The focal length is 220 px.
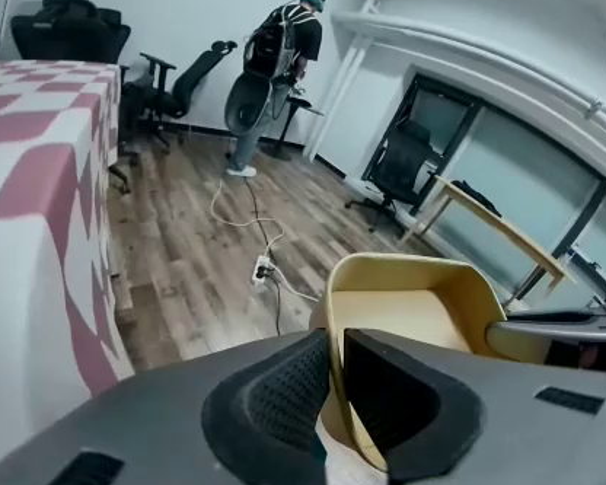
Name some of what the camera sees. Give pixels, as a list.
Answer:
- thin wall (405, 271)

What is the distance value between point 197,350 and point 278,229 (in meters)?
0.900

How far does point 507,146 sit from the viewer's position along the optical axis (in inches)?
63.91

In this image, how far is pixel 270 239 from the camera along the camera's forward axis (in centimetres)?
134.3

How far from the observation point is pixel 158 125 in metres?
1.601

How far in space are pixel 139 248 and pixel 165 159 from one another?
40.45 inches

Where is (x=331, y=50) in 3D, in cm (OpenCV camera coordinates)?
(31.2, -260.8, 231.1)

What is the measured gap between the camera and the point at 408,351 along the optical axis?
7.6 centimetres

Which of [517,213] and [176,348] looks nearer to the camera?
[176,348]

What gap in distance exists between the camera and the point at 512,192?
5.602 ft

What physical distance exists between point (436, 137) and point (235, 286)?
2742 millimetres

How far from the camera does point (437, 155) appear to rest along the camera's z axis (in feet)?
7.230

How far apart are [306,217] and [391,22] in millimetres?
2260

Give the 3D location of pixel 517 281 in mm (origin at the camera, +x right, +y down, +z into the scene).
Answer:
(2438, 529, 1824)

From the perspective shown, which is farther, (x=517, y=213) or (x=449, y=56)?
(x=517, y=213)

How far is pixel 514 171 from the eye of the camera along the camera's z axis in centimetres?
163.1

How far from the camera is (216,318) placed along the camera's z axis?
2.753 ft

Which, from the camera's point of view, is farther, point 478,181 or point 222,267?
point 478,181
